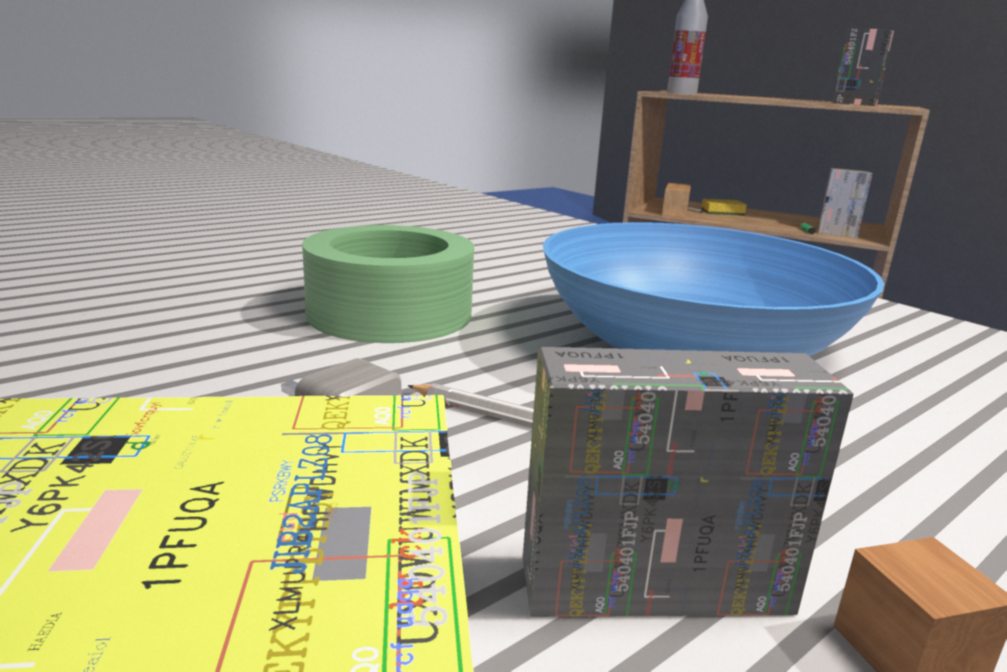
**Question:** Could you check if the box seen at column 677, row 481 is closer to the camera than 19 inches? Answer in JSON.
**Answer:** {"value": true}

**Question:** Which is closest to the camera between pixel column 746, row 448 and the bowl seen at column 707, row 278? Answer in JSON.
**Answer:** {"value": "pixel column 746, row 448"}

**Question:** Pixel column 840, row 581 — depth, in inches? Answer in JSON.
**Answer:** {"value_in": 9.4}

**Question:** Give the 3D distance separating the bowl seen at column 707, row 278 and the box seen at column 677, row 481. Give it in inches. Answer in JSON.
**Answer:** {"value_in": 12.7}

